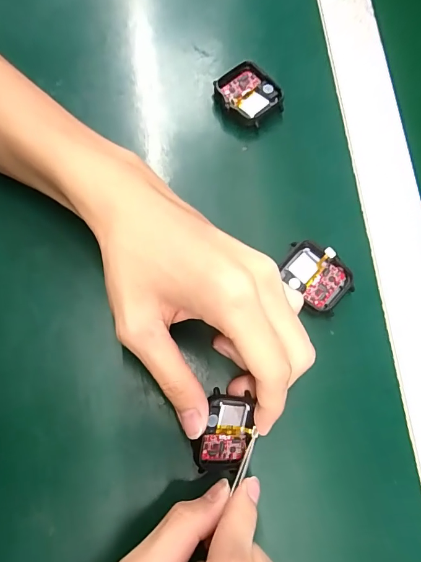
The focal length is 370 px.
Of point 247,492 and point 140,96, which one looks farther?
point 140,96

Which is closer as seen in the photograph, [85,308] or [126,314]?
[126,314]

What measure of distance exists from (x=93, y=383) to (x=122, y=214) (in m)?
0.104

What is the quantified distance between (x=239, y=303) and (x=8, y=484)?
0.177m

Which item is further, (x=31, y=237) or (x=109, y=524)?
(x=31, y=237)

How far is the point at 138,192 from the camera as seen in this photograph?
21.2 centimetres

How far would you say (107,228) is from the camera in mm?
205

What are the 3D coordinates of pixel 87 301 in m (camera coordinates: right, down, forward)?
(-0.082, 0.015, 0.237)

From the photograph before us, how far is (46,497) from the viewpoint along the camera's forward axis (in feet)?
0.635

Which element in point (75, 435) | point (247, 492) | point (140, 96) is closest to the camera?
point (247, 492)

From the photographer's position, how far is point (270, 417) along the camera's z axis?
7.94 inches

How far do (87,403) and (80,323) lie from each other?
0.051 meters

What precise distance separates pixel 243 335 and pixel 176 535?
102 mm

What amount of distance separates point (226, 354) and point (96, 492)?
11.6 cm

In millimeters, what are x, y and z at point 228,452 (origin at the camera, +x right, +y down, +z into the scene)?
(10, 102, 204)

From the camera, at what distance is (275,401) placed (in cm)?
19.2

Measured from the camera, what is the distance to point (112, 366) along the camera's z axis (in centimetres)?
22.2

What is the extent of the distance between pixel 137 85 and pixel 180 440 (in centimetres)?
26.1

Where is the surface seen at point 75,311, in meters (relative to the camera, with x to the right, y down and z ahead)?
(-0.090, 0.022, 0.234)

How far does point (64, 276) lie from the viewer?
24.2 centimetres

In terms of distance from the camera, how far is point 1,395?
0.209 m

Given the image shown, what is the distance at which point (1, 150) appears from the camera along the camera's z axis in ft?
0.746

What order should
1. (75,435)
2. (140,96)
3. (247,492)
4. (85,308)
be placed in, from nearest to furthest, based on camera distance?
(247,492)
(75,435)
(85,308)
(140,96)
